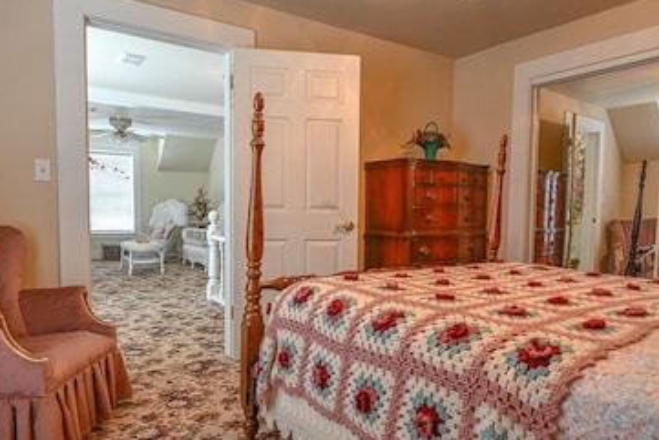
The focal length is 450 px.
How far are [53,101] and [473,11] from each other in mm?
2656

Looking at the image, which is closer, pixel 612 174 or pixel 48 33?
pixel 48 33

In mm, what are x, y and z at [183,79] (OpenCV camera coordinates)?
(-1576, -1526, 5111)

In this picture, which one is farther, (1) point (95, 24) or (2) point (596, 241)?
(2) point (596, 241)

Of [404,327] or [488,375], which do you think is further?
[404,327]

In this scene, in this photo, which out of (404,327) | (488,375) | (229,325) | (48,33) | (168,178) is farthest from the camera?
(168,178)

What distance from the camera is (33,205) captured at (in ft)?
8.17

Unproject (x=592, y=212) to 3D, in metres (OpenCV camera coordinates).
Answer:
(2.00, -0.05, 3.31)

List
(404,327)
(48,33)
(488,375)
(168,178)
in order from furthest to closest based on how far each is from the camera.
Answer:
(168,178), (48,33), (404,327), (488,375)

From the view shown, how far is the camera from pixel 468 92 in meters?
4.02

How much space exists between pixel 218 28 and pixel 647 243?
3.15m

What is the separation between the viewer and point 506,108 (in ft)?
12.1

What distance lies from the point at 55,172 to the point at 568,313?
2.56 meters

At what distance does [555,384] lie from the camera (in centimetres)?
88

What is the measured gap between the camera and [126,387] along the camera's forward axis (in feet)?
7.96

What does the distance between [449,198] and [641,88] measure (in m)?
1.46

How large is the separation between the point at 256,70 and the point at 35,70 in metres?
1.20

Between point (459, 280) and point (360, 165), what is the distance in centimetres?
195

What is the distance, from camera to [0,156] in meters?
2.43

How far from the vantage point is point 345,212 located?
3173 millimetres

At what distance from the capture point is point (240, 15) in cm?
309

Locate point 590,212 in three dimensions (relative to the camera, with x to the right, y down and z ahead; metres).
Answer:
(2.00, -0.05, 3.33)

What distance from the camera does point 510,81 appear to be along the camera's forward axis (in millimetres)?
3664
